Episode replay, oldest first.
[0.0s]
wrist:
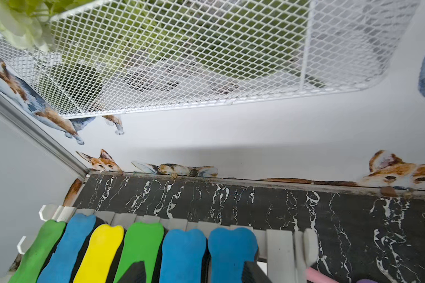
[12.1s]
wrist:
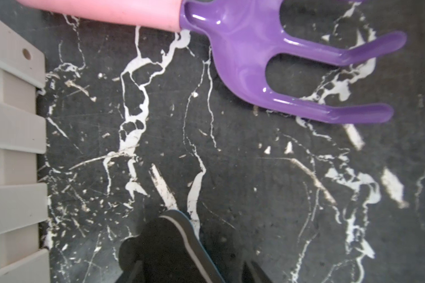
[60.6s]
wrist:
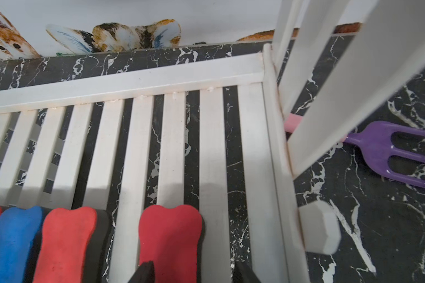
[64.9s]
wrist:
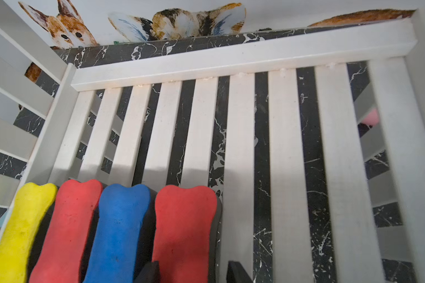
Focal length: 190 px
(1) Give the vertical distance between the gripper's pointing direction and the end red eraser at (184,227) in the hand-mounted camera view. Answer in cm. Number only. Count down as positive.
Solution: -1.4
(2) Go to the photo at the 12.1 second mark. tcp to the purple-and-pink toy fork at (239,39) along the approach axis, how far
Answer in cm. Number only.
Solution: 5.7
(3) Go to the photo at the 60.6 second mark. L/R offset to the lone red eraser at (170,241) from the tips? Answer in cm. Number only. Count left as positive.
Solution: 1.5
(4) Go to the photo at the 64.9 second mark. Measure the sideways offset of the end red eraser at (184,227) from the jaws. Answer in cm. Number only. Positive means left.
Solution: 0.6
